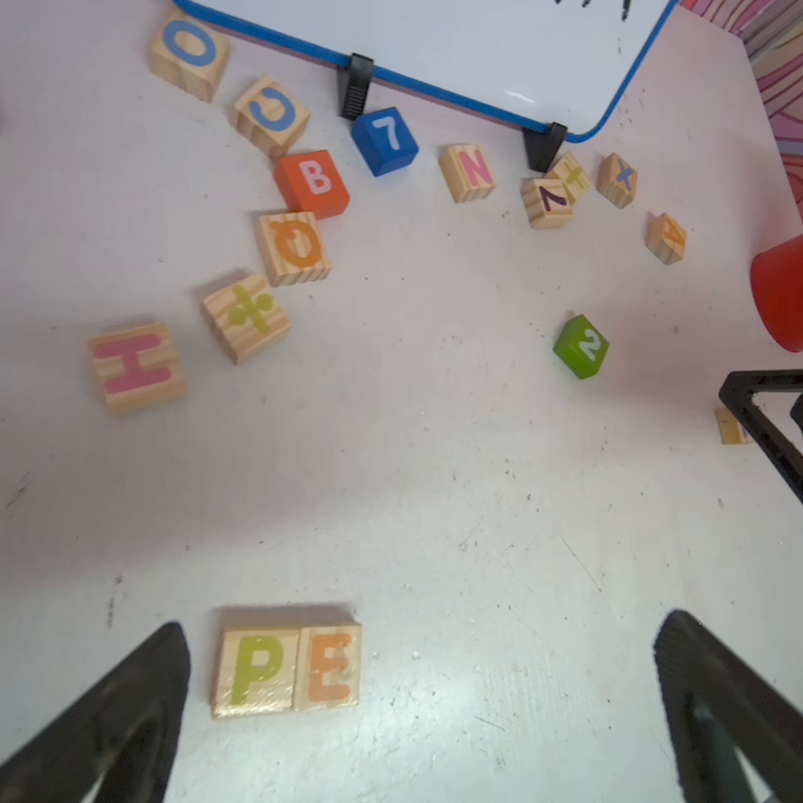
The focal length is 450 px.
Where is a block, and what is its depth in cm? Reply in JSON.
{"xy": [137, 361], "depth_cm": 18.2}
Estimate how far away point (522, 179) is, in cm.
33.3
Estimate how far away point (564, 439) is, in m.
0.30
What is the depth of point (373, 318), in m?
0.25
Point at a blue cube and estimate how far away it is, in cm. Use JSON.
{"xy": [383, 138], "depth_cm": 26.3}
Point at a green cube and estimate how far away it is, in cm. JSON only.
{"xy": [579, 346], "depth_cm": 30.1}
